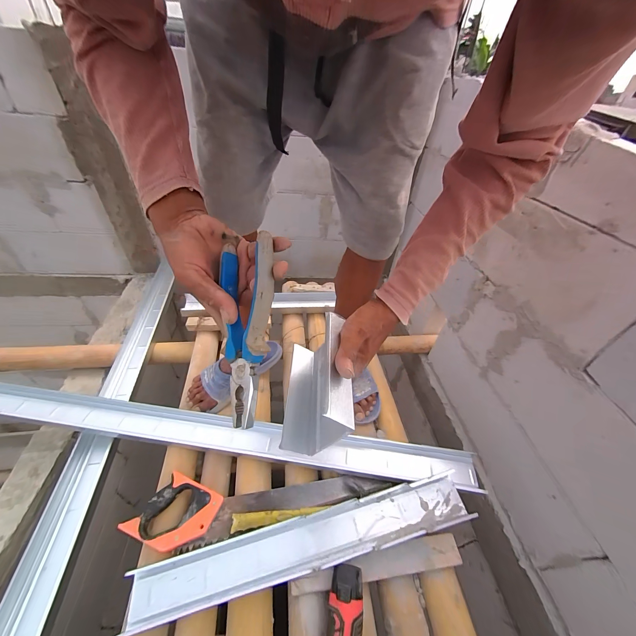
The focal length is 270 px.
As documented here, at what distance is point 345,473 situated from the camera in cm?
59.9

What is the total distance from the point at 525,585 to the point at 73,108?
1.763m

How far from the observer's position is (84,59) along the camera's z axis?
26.5cm

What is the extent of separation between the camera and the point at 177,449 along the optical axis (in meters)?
0.610

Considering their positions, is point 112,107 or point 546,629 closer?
point 112,107

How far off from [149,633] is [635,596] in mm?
769

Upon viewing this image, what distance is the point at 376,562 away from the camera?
19.07 inches

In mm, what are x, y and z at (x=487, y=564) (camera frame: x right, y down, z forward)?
(437, 636, 703)

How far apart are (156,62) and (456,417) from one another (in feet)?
3.270

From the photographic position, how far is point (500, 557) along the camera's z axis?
656mm

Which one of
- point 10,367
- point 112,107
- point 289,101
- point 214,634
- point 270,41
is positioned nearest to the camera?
point 112,107

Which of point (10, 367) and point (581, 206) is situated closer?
point (581, 206)

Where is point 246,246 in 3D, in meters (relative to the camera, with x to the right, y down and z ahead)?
(-0.083, -0.083, 0.314)

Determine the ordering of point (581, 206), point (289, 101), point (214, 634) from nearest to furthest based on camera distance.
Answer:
point (289, 101), point (214, 634), point (581, 206)

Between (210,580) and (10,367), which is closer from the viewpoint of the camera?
(210,580)

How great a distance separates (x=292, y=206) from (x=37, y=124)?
2.763ft

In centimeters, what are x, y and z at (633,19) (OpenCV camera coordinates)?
(17.3, -16.4, 14.9)

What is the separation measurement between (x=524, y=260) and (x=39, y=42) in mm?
1433

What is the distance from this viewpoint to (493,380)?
2.304ft

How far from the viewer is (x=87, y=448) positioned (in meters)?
0.638

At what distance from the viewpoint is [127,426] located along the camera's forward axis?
24.95 inches

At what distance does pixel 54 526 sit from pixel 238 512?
0.370 m

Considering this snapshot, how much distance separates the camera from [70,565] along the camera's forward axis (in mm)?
485
